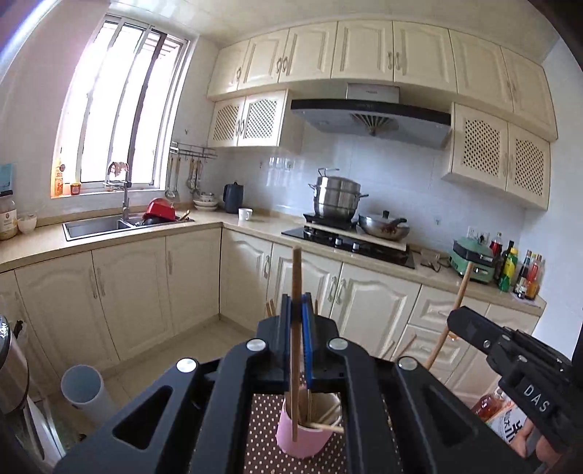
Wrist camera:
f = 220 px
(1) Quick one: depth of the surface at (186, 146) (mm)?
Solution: From the viewpoint of this photo, the surface at (186, 146) is 1508 mm away.
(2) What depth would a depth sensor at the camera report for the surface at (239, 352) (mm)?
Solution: Judging by eye, the surface at (239, 352) is 75 mm from the camera.
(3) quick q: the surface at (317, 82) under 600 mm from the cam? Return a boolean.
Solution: False
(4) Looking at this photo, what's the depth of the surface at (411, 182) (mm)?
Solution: The estimated depth of the surface at (411, 182) from the camera is 1291 mm.
